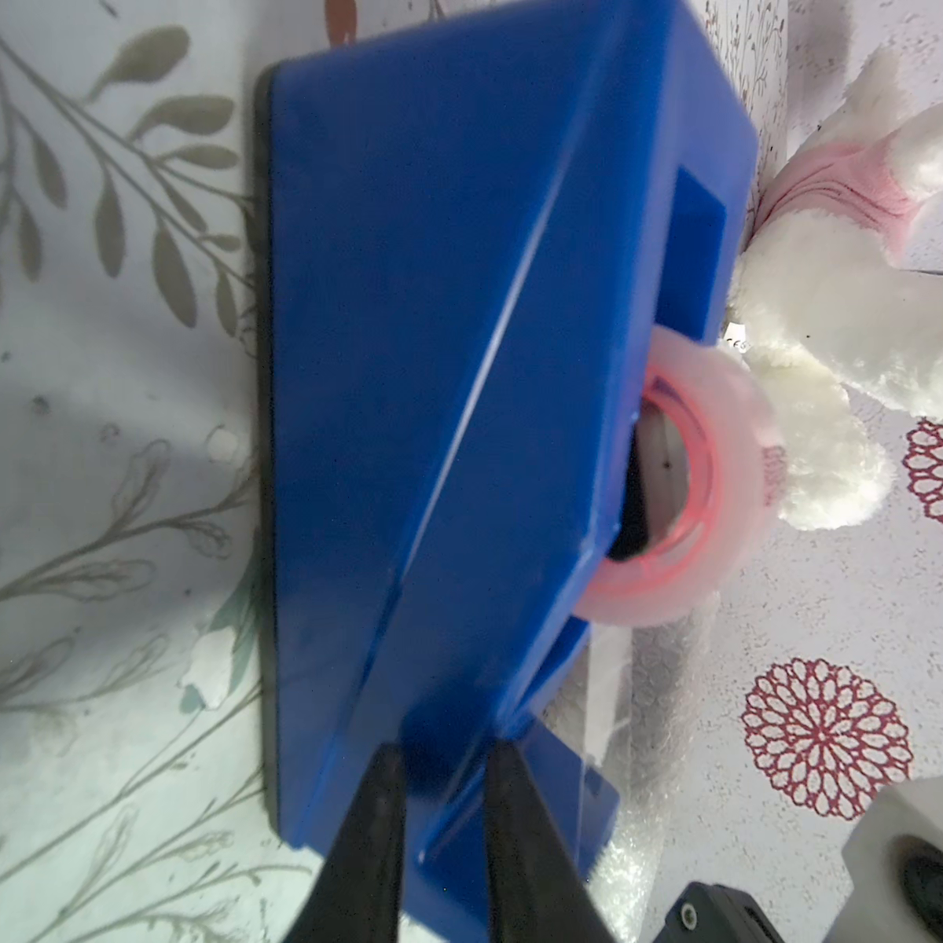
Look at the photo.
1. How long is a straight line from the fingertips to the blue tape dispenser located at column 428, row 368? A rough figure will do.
About 3 in
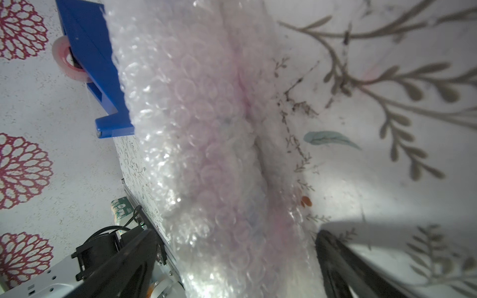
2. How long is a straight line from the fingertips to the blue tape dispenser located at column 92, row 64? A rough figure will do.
About 9 in
